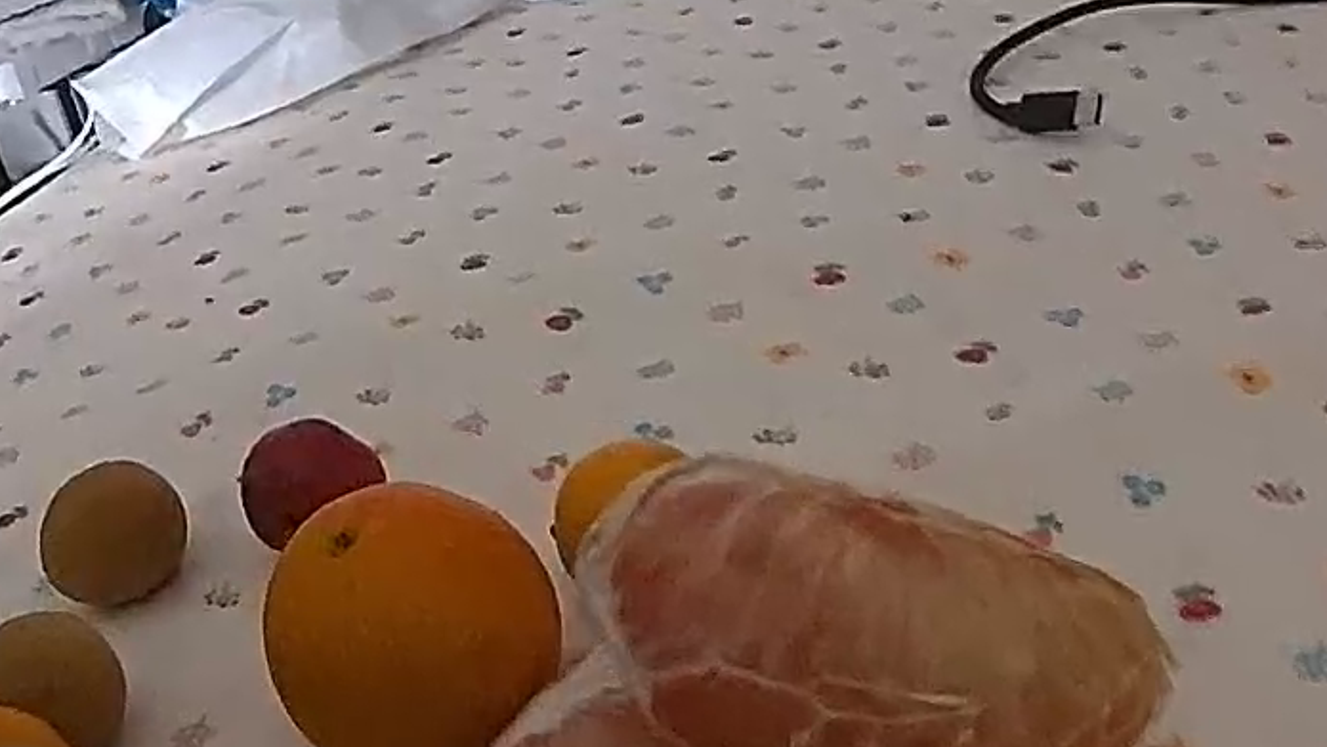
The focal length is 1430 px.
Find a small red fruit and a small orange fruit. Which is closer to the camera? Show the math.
Small red fruit: at (298, 448), depth ~ 24.1 cm
Small orange fruit: at (403, 610), depth ~ 18.2 cm
Comparison: 18.2 < 24.1
Closer to the camera: small orange fruit
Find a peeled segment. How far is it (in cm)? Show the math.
Location: (839, 646)
Edge pixels: (580, 583), (1146, 728)
Span in the image = sqrt((1146 - 580)**2 + (728 - 583)**2) = 584 px
Real span ~ 6.9 cm
Depth = focal length * real span / span in the image = 1430 * 6.9 / 584 = 16.9 cm
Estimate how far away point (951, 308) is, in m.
0.273
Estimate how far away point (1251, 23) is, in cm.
37.3
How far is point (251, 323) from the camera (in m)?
0.336
